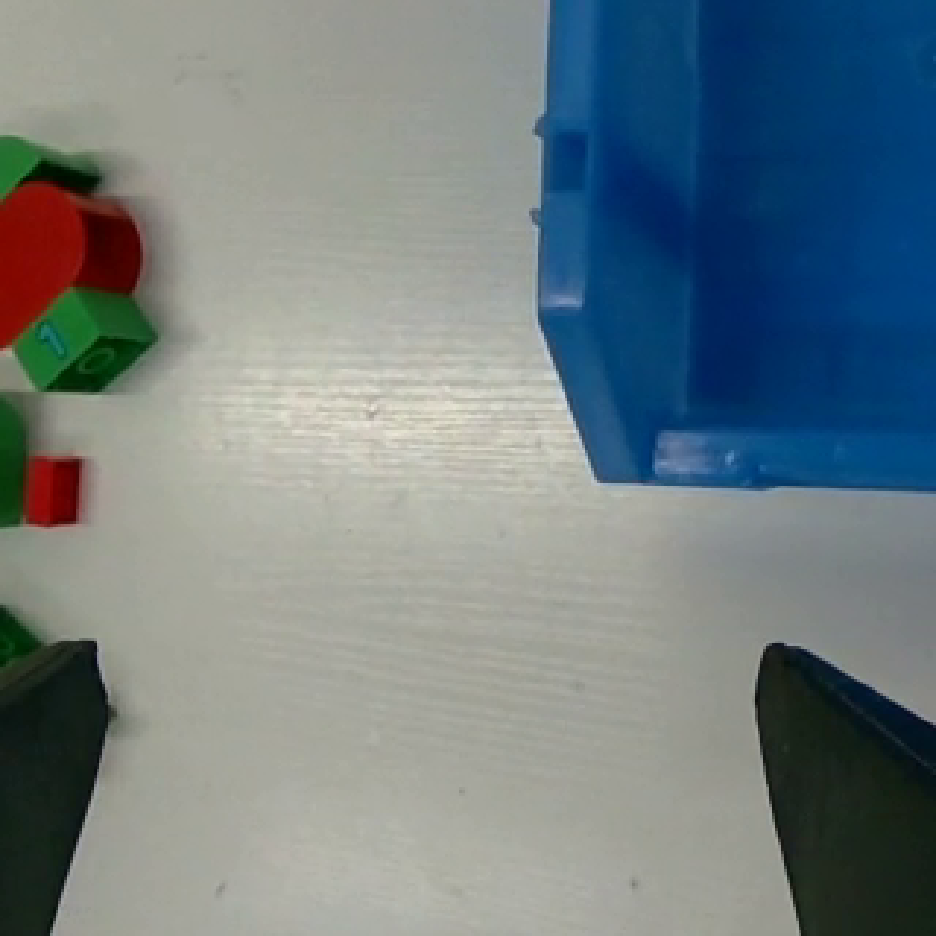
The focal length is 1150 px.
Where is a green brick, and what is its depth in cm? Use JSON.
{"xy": [89, 334], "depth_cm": 36.0}
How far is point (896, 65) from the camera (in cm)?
30.5
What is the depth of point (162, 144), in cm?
38.2
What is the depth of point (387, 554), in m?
0.366
